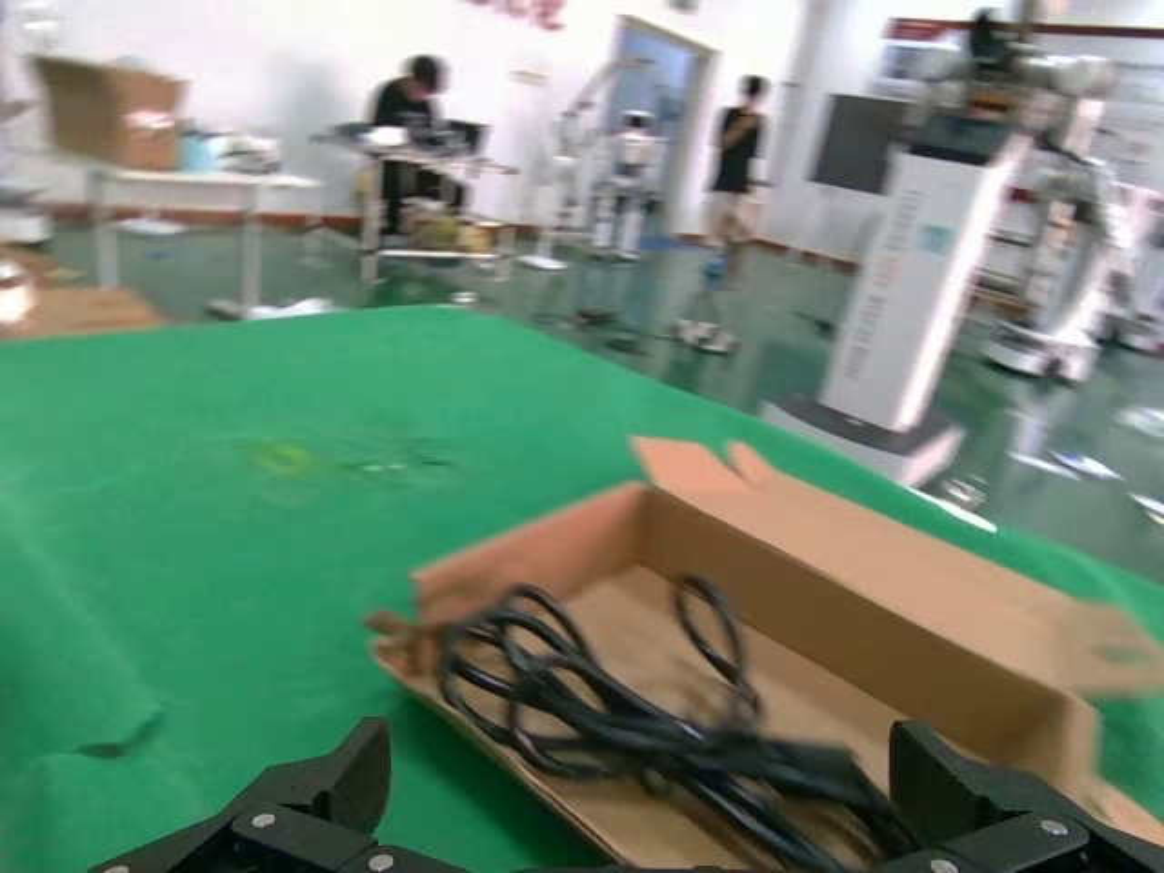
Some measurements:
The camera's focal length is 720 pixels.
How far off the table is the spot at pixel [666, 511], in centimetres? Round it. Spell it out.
four centimetres

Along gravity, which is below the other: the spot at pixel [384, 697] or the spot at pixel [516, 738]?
the spot at pixel [384, 697]

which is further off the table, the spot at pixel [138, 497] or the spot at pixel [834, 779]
the spot at pixel [834, 779]

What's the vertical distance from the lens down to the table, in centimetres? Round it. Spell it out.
twenty-four centimetres

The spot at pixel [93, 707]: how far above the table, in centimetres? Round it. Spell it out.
two centimetres

